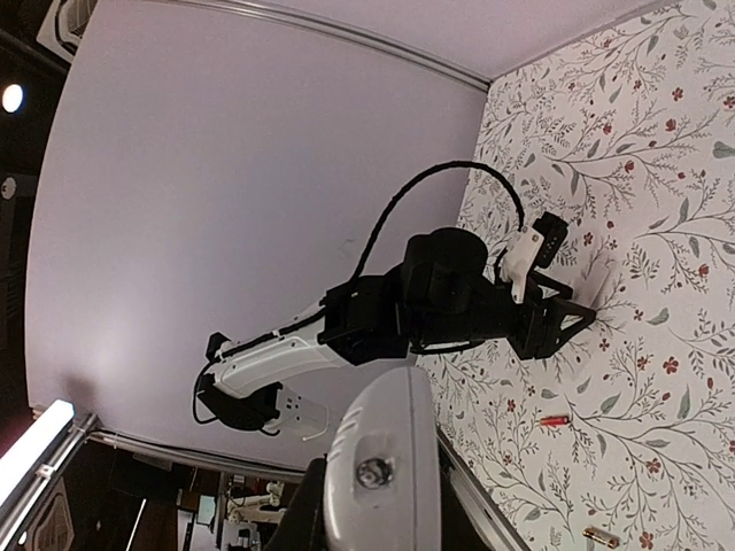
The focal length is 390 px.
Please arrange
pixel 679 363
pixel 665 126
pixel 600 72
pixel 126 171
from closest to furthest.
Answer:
pixel 679 363, pixel 665 126, pixel 600 72, pixel 126 171

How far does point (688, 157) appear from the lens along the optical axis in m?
0.297

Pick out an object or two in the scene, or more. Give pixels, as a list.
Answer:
- remote end-on (602,537)

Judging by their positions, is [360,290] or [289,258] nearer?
[360,290]

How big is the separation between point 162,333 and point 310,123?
0.551 m

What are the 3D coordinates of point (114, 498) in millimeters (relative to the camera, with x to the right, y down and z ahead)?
(-3268, 2879, 3721)

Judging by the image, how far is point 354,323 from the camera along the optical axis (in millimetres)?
370

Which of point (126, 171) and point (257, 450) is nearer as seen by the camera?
point (126, 171)

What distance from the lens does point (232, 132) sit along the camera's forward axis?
0.734 m

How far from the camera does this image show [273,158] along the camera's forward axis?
0.765m

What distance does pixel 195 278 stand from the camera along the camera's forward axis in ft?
2.520

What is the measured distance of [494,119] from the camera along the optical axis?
73.4 cm

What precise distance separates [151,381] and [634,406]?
35.35 inches

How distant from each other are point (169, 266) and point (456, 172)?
658mm

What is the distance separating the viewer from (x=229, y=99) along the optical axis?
0.720m

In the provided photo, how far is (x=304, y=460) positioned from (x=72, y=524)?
13.970ft

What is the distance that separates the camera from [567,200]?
1.594ft

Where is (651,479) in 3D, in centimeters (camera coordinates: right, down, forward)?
(26.3, 19.1, 26.5)
